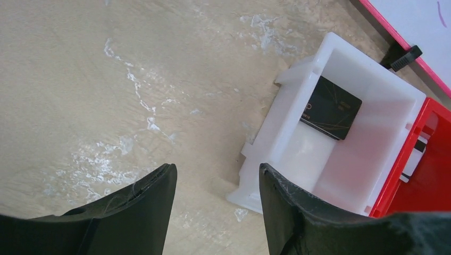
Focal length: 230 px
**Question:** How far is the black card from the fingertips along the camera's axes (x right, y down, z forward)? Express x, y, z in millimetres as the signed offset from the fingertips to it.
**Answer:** [126, -43, 121]

